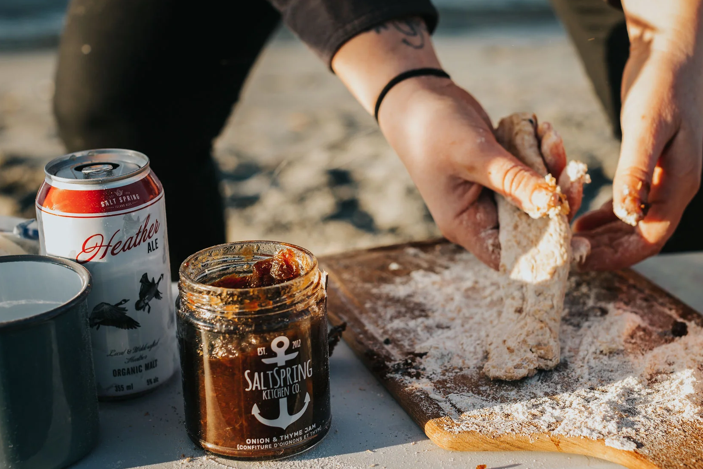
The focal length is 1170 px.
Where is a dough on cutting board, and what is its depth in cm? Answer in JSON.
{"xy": [529, 265], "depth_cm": 69.9}
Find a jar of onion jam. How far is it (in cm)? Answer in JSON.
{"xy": [253, 350], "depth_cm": 56.3}
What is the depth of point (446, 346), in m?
0.686
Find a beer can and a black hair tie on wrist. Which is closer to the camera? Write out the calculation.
Beer can: at (116, 260), depth ≈ 60.0 cm
Black hair tie on wrist: at (406, 77), depth ≈ 72.6 cm
Compare the depths: 60.0 < 72.6
Closer: beer can
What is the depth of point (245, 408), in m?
0.572
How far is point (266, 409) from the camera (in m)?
0.573
